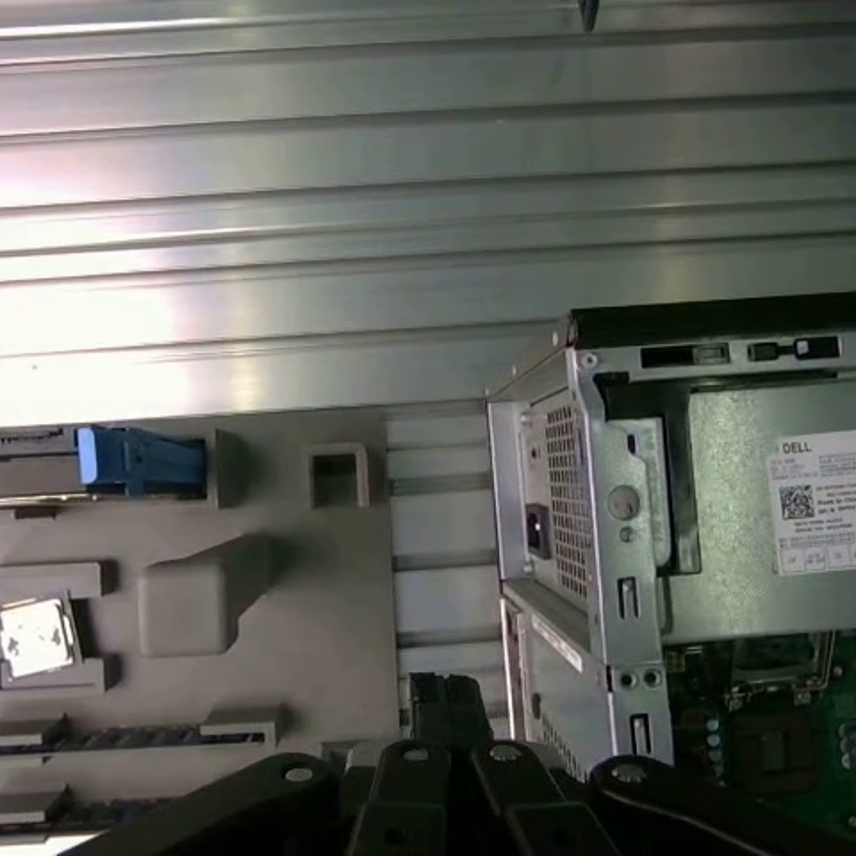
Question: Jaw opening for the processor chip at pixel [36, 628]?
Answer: approximately 3.6 cm

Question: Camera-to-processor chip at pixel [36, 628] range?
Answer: approximately 34.2 cm

